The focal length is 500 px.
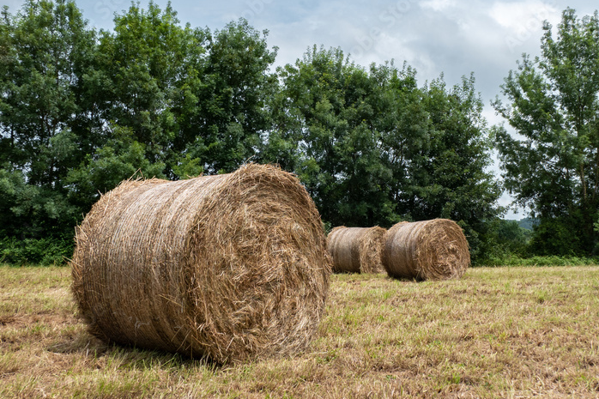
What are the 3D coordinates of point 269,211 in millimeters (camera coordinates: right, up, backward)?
(-300, -115, -4980)

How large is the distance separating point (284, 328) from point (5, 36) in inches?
725

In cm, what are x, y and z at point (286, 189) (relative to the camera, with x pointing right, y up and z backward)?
(-13, 11, -515)

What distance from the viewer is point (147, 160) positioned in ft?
54.2

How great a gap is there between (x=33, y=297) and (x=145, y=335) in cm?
425

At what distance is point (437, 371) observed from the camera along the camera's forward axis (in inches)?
149

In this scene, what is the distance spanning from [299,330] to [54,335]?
2541 millimetres

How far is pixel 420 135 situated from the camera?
22579 mm

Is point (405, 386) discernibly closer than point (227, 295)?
Yes

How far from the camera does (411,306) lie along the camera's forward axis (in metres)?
6.85

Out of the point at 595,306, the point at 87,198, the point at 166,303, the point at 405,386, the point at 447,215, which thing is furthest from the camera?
the point at 447,215

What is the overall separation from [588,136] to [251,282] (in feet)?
71.3

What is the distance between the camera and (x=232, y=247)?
15.1ft

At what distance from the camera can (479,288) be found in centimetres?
891

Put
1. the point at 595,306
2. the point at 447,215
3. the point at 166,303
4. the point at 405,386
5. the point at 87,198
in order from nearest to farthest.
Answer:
the point at 405,386 → the point at 166,303 → the point at 595,306 → the point at 87,198 → the point at 447,215

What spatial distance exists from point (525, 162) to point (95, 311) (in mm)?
22013

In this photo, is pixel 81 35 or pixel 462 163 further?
pixel 462 163

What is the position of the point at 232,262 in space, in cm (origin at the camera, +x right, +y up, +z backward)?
(-61, -57, -458)

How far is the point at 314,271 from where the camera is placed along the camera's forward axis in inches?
208

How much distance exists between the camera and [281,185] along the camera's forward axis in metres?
5.09

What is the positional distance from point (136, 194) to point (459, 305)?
4465 mm

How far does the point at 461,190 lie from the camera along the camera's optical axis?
2166cm
